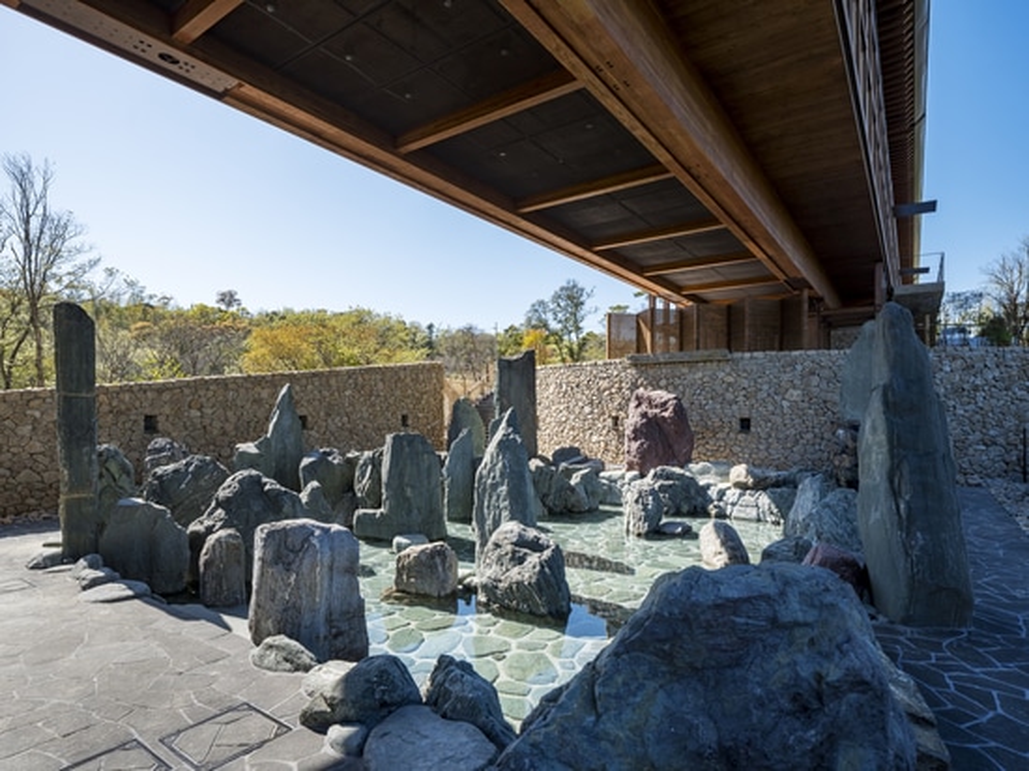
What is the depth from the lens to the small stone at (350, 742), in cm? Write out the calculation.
Edge pixels: (324, 738), (367, 738)
Actual size across the view ≈ 21.7 cm
Apparent size = 367 − 324 = 43 px
Focal length ≈ 540 px
Depth = focal length × actual size / apparent size = 540 × 21.7 / 43 = 272.5 cm
